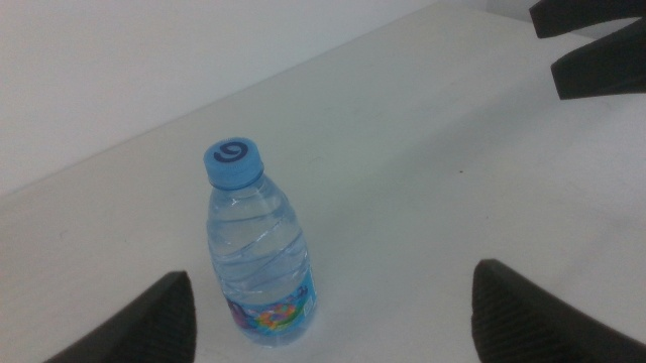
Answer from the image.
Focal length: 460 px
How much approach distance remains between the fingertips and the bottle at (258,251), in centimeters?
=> 14.4 centimeters.
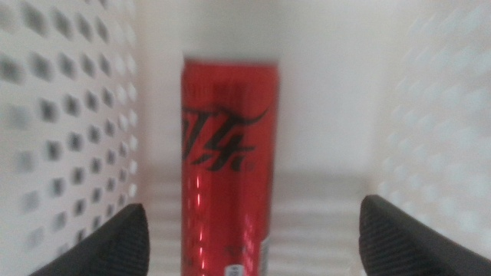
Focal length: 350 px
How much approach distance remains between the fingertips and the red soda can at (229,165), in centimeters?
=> 4.9 centimeters.
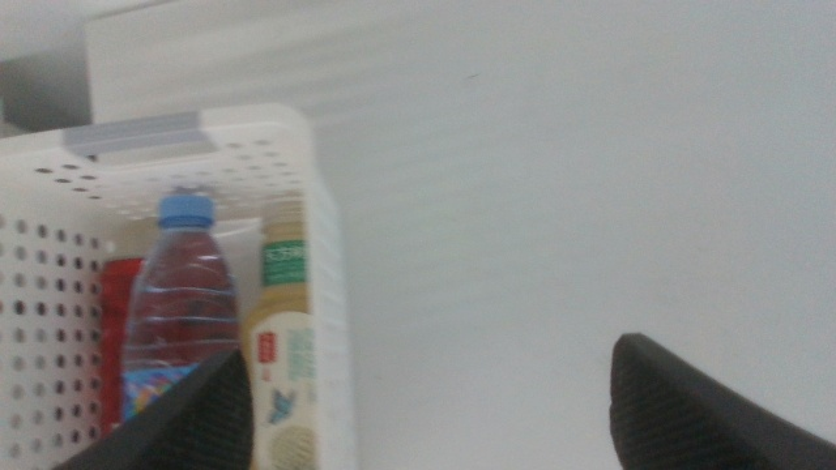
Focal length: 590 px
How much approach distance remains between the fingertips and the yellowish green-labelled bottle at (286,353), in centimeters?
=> 21.1 centimeters.
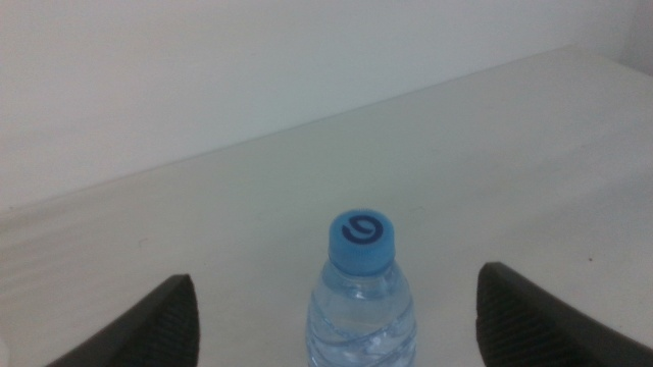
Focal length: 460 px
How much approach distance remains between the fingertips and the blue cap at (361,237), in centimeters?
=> 8.7 centimeters.
